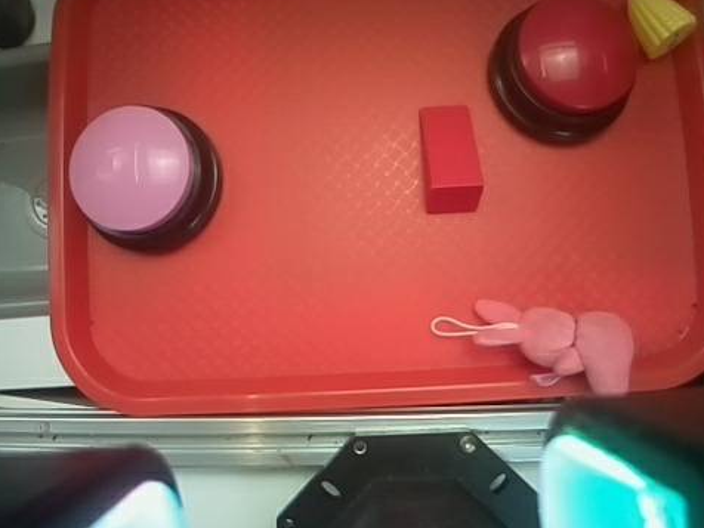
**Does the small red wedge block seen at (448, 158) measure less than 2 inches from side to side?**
Yep.

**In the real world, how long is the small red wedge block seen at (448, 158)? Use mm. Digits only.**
63

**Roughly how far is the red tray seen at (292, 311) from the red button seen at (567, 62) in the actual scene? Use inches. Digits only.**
8.4

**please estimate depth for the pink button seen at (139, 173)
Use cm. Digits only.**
26.0

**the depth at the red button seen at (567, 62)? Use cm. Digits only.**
26.8

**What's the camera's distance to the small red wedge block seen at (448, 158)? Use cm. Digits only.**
27.8

